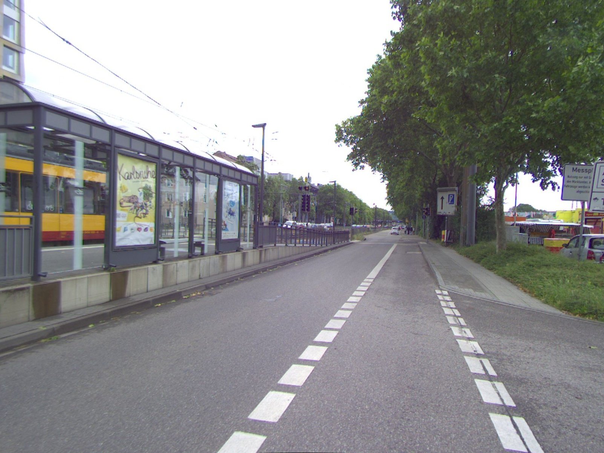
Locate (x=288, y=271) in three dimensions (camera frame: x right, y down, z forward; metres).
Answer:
(-0.41, 1.37, 11.56)

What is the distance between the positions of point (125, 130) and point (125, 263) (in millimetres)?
2559

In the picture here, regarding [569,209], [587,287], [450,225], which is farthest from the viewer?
[569,209]

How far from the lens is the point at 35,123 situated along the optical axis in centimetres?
541

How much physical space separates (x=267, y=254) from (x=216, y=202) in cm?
409

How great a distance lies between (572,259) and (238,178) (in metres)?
9.94

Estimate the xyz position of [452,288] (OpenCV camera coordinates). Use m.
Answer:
(3.59, 1.42, 8.82)

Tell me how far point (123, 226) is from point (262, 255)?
698cm

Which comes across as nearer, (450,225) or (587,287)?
(587,287)

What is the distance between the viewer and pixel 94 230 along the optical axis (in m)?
16.3

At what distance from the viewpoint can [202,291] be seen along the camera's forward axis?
8.44 metres

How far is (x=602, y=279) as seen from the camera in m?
8.53

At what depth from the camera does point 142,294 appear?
736 centimetres

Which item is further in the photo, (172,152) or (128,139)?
(172,152)

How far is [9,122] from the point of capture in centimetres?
565

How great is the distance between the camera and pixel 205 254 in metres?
10.1

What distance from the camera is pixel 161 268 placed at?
819 centimetres

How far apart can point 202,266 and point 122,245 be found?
281cm

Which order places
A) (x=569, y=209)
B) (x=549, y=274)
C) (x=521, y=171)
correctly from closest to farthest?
1. (x=549, y=274)
2. (x=521, y=171)
3. (x=569, y=209)

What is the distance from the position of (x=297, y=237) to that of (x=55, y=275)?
532 inches

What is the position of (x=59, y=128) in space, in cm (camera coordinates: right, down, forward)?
(-383, -149, 591)

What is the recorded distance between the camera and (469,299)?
24.9 ft

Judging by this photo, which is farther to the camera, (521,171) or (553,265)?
(521,171)
